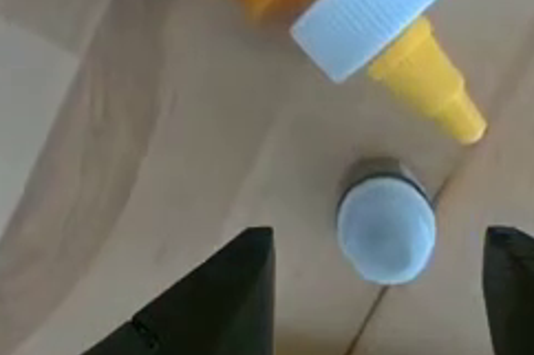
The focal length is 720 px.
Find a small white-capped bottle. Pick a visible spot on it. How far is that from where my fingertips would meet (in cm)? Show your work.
Where the fingertips would meet: pixel (394, 267), depth ≈ 10.9 cm
Small white-capped bottle: pixel (387, 223), depth ≈ 12.1 cm
Forward = object depth - fingertip depth = 12.1 - 10.9 = 1.2 cm
Right of the fingertips ≈ 0.0 cm
Down from the fingertips ≈ -0.5 cm
Straight-line distance = sqrt(forward^2 + right^2 + down^2) = sqrt(1.2^2 + 0.0^2 + (-0.5)^2) = 1.3 cm
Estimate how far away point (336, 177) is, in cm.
16.0
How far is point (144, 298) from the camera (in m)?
0.164
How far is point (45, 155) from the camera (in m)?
0.161
